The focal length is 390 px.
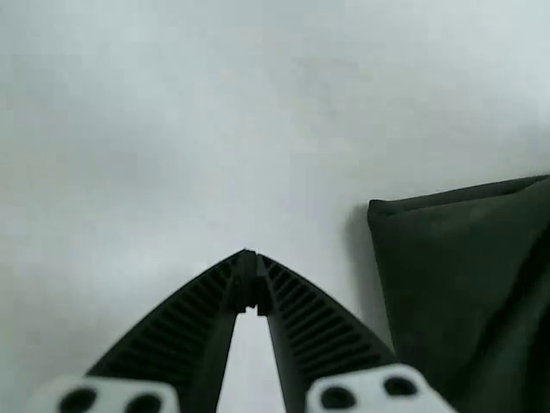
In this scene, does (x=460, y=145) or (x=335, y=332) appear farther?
(x=460, y=145)

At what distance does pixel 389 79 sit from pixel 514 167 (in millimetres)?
68

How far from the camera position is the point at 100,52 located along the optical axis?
15.3 cm

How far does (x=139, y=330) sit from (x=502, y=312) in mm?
157

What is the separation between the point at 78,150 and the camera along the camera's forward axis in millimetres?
163

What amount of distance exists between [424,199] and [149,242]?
0.124 m

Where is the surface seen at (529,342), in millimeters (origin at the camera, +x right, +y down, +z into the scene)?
(113, 60, 177)

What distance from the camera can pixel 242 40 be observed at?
15.4 cm

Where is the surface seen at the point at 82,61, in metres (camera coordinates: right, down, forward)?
(-0.076, -0.057, 0.153)

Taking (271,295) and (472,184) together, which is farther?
(472,184)

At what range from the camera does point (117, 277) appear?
0.594 ft

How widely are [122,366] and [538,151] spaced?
0.585 ft

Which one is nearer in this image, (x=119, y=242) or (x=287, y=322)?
(x=287, y=322)

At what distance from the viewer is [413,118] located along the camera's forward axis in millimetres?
166

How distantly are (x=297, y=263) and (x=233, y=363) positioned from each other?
6.1 centimetres

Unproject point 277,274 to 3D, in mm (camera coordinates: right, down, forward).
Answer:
(1, 20, 118)

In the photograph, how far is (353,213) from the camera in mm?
177

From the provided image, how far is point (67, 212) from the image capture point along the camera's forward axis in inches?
6.72

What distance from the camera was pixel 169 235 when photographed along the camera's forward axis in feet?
0.579

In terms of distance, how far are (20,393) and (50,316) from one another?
51 millimetres

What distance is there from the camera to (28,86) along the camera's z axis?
15.5cm
